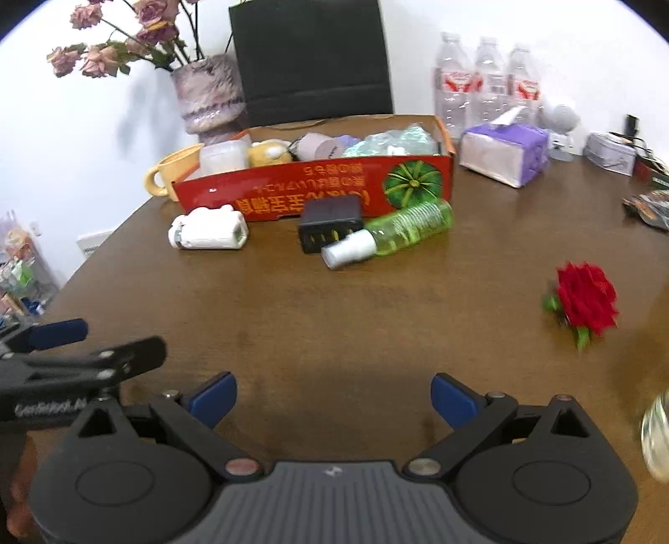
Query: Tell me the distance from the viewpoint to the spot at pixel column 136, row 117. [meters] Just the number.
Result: 0.591
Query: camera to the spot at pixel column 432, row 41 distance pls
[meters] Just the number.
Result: 0.410
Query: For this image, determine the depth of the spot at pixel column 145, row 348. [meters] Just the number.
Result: 0.150
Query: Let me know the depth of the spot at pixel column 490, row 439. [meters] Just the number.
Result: 0.067
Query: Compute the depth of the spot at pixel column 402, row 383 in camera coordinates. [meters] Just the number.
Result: 0.182
